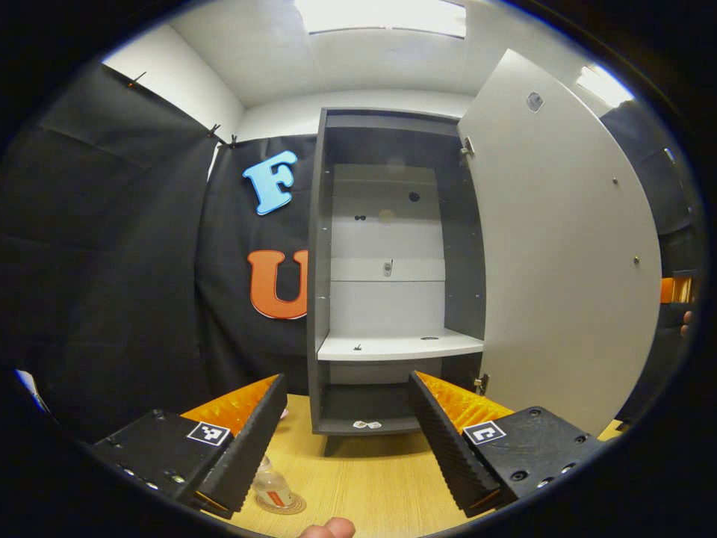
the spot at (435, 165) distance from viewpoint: 27.9 inches.
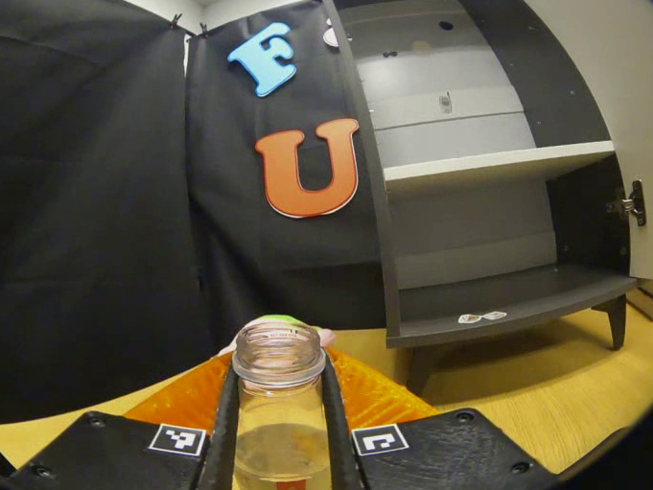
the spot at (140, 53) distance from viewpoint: 27.9 inches.
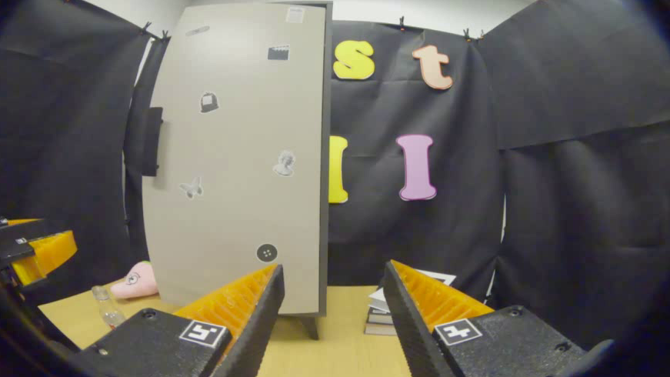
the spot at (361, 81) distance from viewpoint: 37.7 inches.
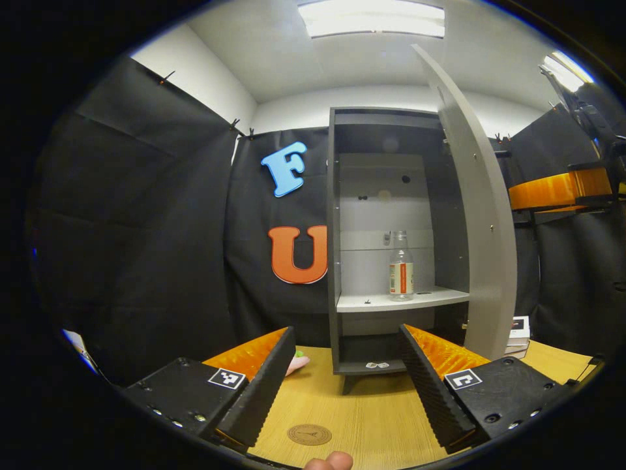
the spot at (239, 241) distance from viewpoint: 39.6 inches.
